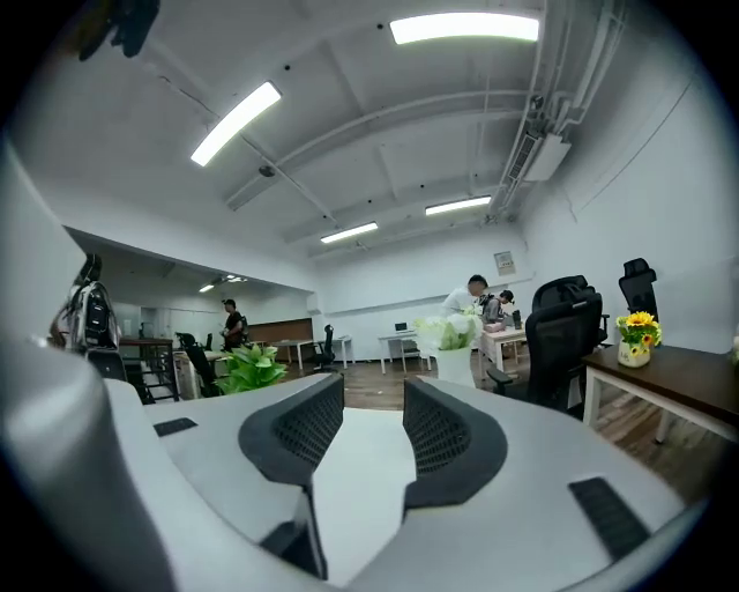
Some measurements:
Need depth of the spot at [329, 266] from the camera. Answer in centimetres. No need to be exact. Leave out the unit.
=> 545
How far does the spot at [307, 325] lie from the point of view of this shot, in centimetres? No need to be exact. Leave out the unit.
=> 513
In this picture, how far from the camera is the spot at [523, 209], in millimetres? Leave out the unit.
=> 3052
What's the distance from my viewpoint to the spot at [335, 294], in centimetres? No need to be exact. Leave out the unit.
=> 525
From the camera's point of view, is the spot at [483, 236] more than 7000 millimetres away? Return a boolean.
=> false
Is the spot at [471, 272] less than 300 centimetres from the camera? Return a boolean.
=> false
